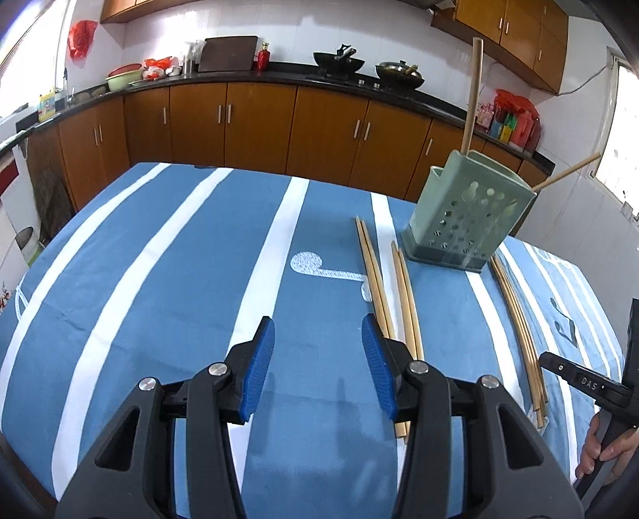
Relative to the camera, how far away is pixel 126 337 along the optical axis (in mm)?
148

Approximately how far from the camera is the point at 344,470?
0.12m

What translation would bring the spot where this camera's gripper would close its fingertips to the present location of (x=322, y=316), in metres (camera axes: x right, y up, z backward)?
(0.003, -0.014, -0.076)

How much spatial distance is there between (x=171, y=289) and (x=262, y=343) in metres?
0.15

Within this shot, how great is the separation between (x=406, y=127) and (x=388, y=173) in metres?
0.30

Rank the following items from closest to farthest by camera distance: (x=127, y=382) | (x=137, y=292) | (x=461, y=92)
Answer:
(x=127, y=382), (x=137, y=292), (x=461, y=92)

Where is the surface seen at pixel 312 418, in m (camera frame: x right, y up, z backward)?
(-0.004, -0.107, -0.142)

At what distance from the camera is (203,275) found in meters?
0.21

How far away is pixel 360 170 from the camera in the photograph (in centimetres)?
134.7

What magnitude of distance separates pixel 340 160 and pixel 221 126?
2.317ft

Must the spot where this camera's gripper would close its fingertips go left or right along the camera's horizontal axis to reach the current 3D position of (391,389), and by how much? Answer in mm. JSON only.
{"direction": "right", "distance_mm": 23}

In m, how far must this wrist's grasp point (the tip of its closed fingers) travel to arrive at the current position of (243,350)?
0.05

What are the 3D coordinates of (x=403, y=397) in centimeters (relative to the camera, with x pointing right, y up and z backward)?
(2.6, -4.2, -6.4)

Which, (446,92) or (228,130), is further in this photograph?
(446,92)

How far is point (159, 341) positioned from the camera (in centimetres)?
15.6

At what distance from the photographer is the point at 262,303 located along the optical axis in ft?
0.67

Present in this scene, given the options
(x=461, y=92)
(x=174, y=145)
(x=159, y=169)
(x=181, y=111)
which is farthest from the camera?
(x=461, y=92)

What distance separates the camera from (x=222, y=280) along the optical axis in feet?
0.70

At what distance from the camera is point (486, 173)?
0.634 ft

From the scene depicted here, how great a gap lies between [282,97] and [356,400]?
4.308 ft

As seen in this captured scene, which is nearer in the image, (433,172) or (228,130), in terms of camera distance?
(433,172)

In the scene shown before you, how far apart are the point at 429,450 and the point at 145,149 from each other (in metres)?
1.78

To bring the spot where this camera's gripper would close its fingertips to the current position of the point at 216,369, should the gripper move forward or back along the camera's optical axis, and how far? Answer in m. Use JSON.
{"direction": "back", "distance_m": 0.057}

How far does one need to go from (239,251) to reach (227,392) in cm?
19.2

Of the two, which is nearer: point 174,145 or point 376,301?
point 376,301

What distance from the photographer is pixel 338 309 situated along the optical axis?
0.21 m

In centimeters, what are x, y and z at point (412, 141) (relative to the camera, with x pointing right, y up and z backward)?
(52.7, 66.2, -120.3)
